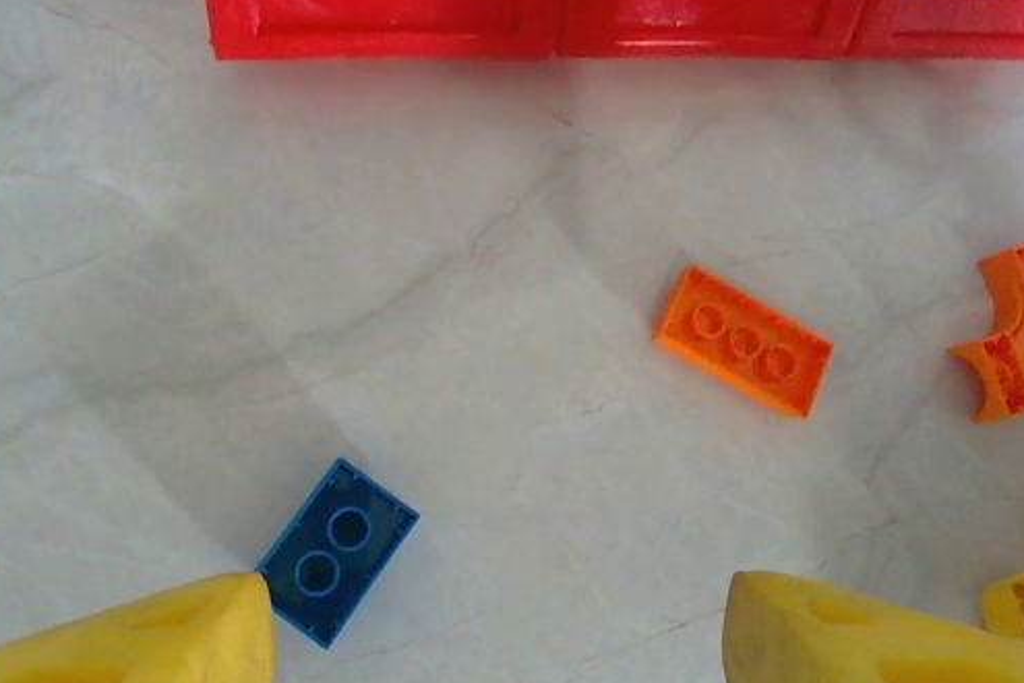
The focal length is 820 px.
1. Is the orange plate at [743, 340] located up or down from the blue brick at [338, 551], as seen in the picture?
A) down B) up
B) up
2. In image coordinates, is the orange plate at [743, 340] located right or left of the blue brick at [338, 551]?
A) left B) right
B) right
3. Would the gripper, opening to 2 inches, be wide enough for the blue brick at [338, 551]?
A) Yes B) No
A) Yes
